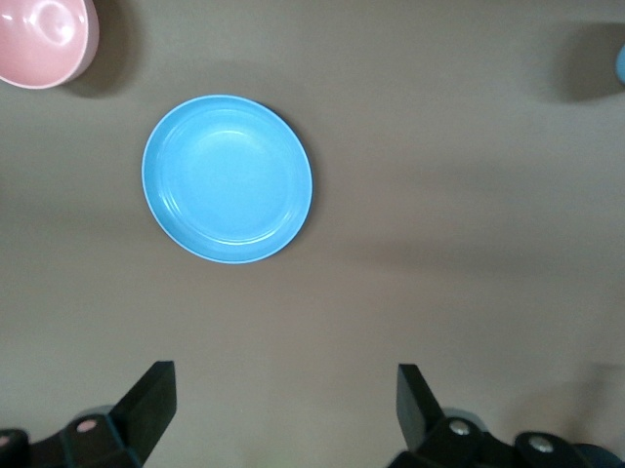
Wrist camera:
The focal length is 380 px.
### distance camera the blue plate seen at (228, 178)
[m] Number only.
0.456

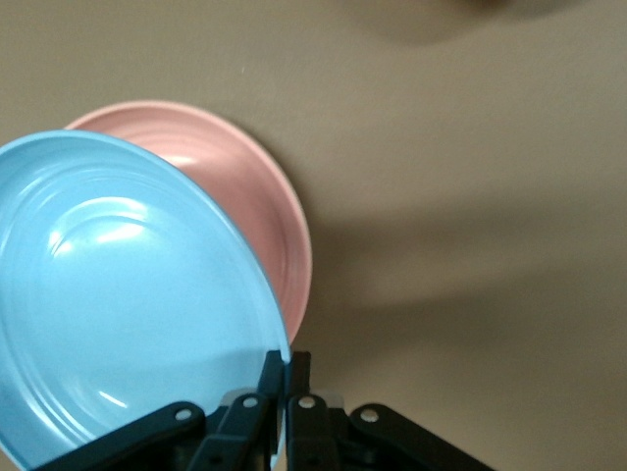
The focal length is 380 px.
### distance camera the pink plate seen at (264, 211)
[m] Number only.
0.254

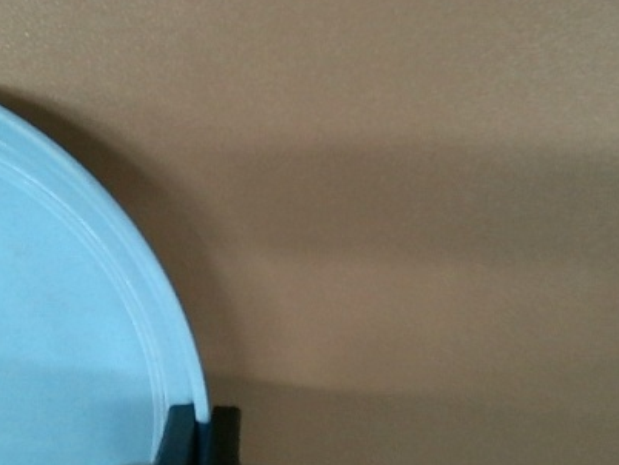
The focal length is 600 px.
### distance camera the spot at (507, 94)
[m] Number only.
0.162

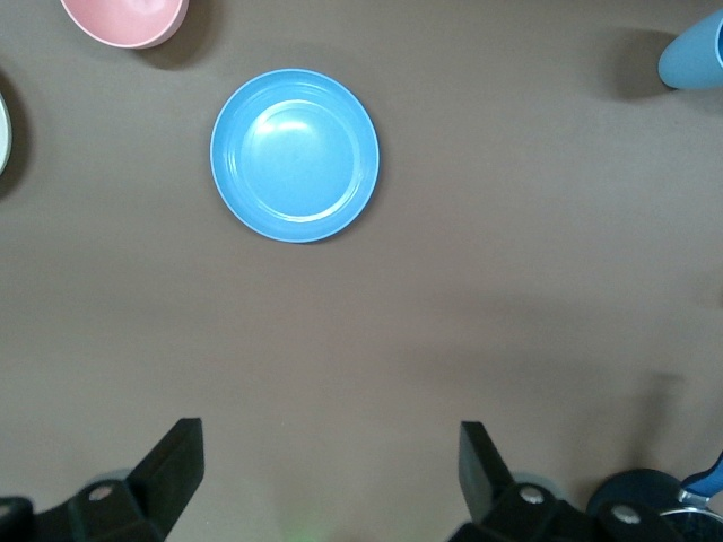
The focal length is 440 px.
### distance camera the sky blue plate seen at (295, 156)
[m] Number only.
0.533

